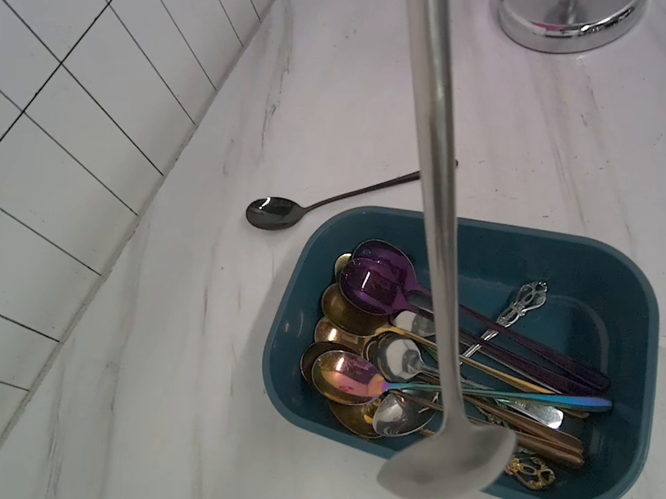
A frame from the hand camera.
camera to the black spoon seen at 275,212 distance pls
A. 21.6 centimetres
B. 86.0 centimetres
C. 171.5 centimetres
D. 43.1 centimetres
D
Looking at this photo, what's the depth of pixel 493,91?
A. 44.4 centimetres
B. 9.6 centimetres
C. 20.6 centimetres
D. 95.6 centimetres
A
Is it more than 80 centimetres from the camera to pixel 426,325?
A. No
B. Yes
A
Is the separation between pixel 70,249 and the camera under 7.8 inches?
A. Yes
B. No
B
